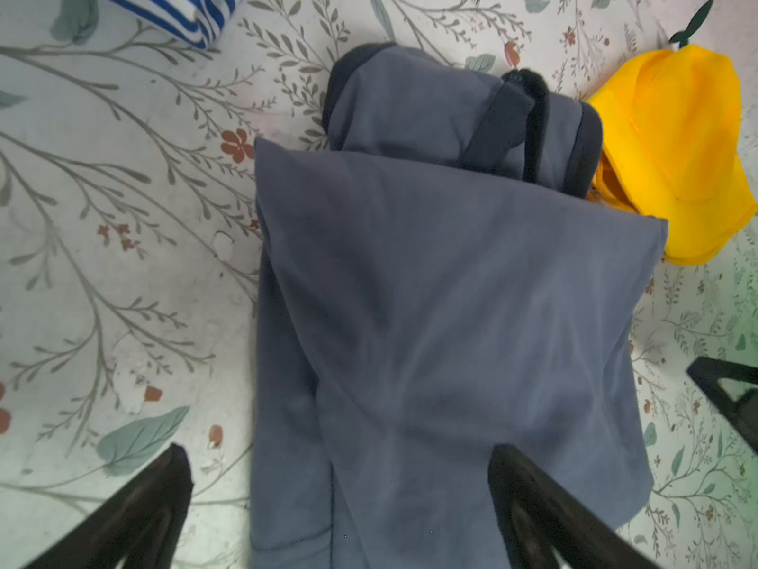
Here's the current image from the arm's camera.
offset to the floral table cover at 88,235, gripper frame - 9.4 cm to the left, 4.9 cm up, 5.2 cm forward
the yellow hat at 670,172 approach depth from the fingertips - 20.7 cm
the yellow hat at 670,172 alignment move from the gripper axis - 26.9 cm to the right, 4.6 cm up
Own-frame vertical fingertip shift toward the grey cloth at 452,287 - up
